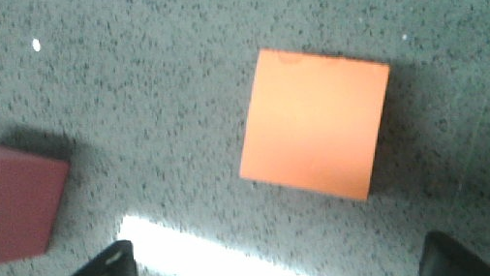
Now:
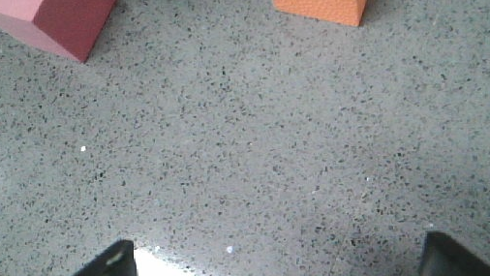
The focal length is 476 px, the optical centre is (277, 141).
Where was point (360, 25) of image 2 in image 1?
[371, 193]
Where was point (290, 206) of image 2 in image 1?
out of view
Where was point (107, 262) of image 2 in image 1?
on the gripper
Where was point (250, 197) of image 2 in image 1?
out of view
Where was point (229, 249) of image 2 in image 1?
out of view
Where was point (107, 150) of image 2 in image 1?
out of view
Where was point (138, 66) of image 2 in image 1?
hidden
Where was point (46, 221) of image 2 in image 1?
out of view
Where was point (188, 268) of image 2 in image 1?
out of view
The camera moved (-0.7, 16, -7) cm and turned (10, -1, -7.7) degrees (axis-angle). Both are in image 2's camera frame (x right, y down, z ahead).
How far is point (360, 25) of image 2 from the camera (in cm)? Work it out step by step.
Match in image 1: (371, 193)
Lens distortion: small
With the camera's turn undone = (371, 193) rotated by (-10, 1, 7.7) degrees = (369, 293)
Shift in y = 293 − 25 = 268 px
Pixels from centre = 293 − 141 = 152 px
Depth = (focal length × move down − pixels from centre × move ahead) ÷ shift = (476 × 16 − 152 × (-7)) ÷ 268 = (7616 − (-1064)) ÷ 268 = 8680 ÷ 268 = 32.4 cm
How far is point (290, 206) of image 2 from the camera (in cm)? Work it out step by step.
Match in image 1: out of view, so can't triangulate
Depth ≈ 29.7 cm
